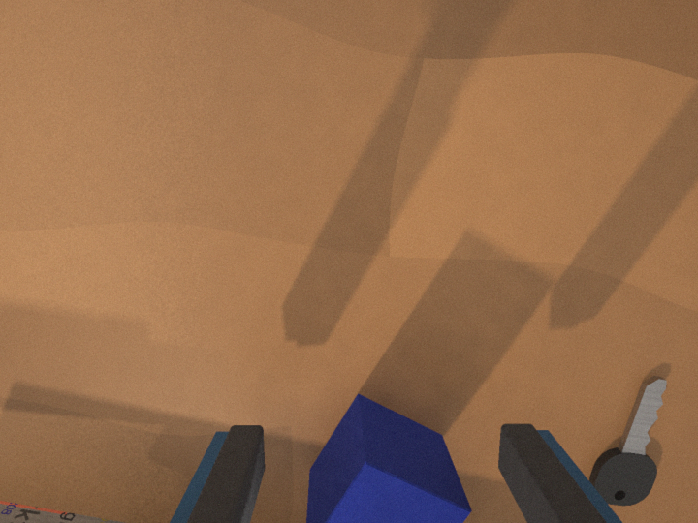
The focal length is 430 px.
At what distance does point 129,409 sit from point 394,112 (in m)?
0.12

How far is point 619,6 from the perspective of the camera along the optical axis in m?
0.11

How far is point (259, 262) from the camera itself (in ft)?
0.42

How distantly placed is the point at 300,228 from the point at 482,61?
6.7cm

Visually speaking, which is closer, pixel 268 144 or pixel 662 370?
pixel 268 144

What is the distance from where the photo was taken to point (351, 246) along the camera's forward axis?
127 millimetres

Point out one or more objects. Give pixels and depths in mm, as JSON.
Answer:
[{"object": "key", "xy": [629, 460], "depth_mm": 145}, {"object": "block", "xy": [384, 472], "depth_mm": 108}]

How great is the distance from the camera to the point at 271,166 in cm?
12.0

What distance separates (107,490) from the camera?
0.14 meters

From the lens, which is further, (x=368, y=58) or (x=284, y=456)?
(x=284, y=456)

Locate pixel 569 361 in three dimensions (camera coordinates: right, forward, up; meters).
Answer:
(0.070, 0.139, -0.032)

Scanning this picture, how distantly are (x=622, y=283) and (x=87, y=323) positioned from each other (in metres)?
0.16

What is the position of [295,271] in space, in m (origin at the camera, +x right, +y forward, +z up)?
(-0.016, 0.128, -0.003)

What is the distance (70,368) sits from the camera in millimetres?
132

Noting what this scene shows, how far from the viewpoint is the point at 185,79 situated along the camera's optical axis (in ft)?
0.37

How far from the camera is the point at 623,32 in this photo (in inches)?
4.54

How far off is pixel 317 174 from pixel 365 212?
0.02m
